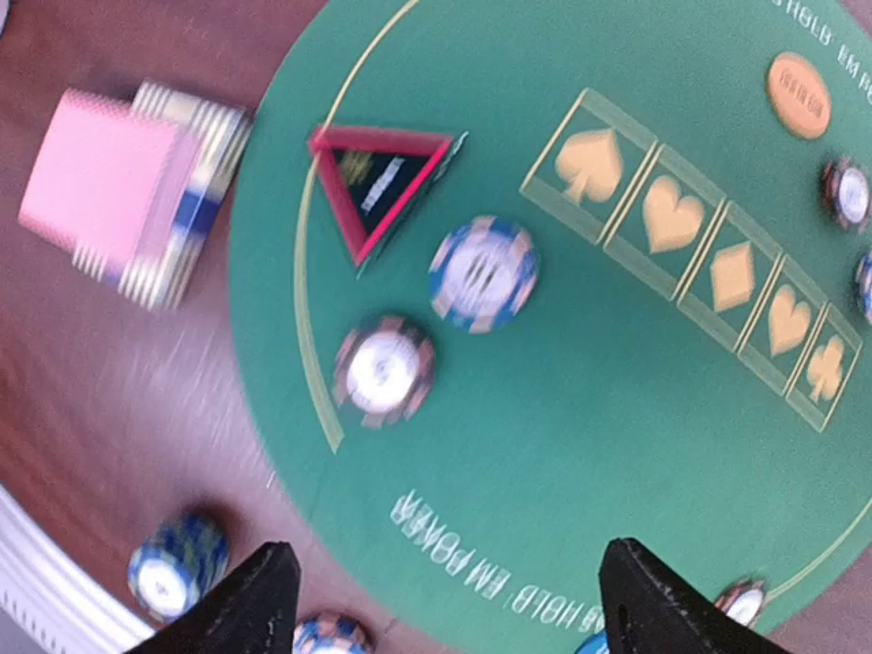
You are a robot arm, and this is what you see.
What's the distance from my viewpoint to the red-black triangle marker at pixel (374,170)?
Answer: approx. 0.183 m
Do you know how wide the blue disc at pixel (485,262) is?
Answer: approx. 0.040 m
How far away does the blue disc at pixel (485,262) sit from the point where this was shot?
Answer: approx. 0.182 m
